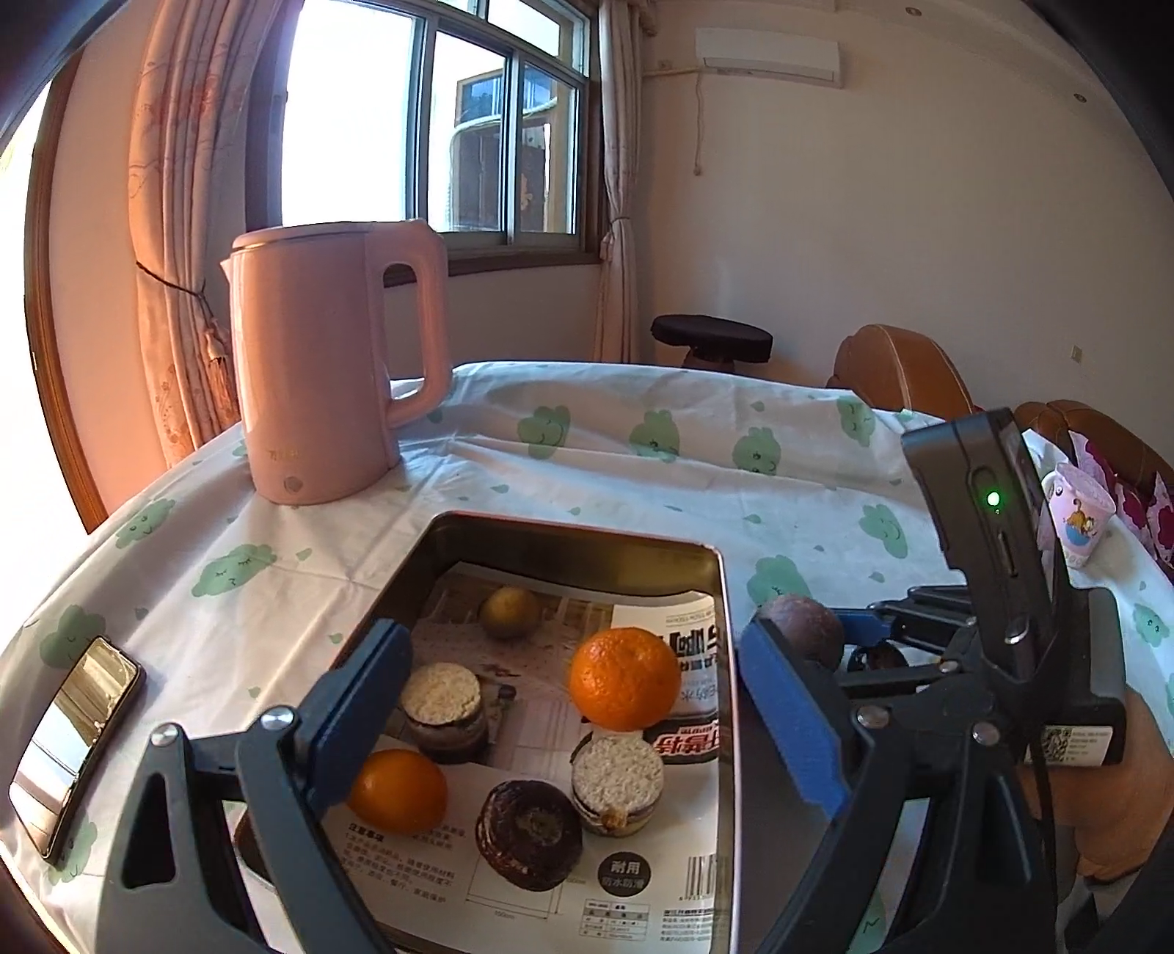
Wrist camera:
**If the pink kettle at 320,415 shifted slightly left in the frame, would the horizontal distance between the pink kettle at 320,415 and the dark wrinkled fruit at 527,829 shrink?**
no

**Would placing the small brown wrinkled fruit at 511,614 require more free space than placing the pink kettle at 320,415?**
no

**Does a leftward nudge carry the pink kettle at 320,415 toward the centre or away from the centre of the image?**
away from the centre

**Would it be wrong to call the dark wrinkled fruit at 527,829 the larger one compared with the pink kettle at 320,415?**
yes

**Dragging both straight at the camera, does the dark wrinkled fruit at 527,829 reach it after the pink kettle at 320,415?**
no

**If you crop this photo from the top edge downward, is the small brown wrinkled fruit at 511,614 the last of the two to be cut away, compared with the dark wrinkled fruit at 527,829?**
no

